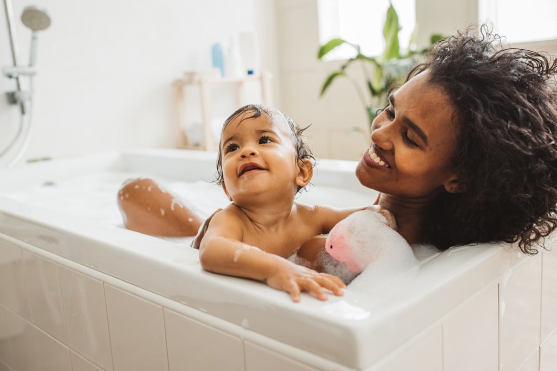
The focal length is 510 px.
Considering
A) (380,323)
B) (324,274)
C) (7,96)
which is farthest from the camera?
(7,96)

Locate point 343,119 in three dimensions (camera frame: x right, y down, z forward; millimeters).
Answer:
(459, -465, 3617)

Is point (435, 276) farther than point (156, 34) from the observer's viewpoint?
No

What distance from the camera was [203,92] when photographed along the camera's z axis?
114 inches

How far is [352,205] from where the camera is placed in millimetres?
1541

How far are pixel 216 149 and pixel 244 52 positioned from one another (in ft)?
2.14

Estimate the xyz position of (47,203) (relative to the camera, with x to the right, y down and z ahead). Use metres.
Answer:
(-0.87, 0.07, 1.92)

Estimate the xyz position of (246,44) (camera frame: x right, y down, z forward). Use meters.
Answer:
(-0.20, -0.86, 3.12)

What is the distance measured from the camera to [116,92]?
2877 millimetres

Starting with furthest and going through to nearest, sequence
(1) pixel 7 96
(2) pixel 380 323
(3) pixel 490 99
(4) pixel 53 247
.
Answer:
(1) pixel 7 96 > (4) pixel 53 247 > (3) pixel 490 99 > (2) pixel 380 323

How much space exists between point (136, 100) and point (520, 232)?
8.26 feet

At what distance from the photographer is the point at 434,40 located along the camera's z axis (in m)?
2.62

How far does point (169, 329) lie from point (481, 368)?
0.49 meters

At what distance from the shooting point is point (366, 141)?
343 cm

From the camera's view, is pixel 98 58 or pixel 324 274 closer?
pixel 324 274

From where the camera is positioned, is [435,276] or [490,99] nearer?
[435,276]

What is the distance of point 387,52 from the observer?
9.19ft

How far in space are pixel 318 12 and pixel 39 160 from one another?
2.18m

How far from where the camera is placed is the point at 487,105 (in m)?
0.85

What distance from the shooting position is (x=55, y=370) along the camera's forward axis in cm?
115

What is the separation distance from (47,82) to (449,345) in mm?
2462

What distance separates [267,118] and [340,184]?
738 mm

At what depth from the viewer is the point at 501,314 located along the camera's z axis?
849 millimetres
